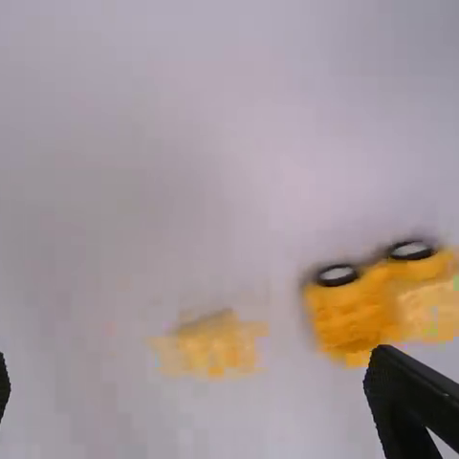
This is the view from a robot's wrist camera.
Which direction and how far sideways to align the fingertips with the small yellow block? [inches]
right 0.7
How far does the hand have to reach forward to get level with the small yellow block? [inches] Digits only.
4.4
